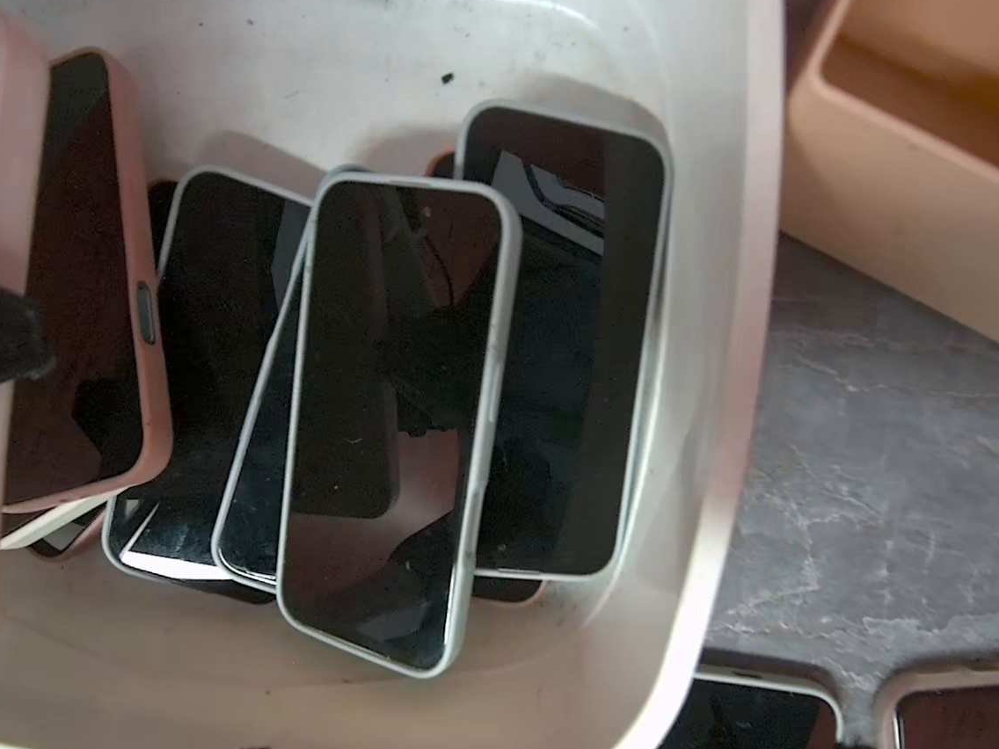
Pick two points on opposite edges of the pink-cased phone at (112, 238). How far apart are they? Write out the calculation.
True size: about 14.4 cm
Opposite edges: (85, 497), (130, 75)
Size in the image = sqrt((130 - 85)^2 + (497 - 75)^2) = 424 px
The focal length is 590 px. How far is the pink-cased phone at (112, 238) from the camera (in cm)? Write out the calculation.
Distance from the camera = focal length * true size / size in the image = 590 * 14.4 / 424 = 20.0 cm
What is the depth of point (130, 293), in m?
0.20
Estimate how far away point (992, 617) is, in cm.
22.5
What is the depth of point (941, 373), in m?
0.22
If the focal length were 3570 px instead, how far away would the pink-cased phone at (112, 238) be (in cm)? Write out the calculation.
Distance from the camera = focal length * true size / size in the image = 3570 * 14.4 / 424 = 121.2 cm
